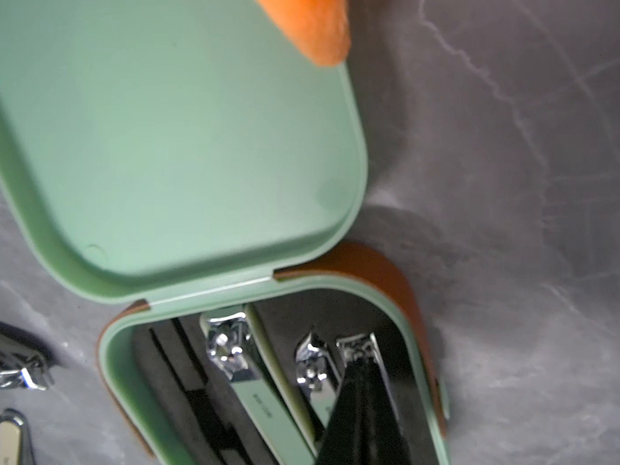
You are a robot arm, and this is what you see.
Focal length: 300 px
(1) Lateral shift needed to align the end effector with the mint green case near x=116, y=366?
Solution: Left 7.6 centimetres
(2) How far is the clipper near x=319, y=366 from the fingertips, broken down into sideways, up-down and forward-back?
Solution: Left 0.9 centimetres; up 0.4 centimetres; forward 0.2 centimetres
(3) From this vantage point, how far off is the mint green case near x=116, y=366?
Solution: Approximately 9.8 centimetres
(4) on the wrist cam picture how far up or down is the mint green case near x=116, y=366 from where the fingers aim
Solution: Up 0.2 centimetres
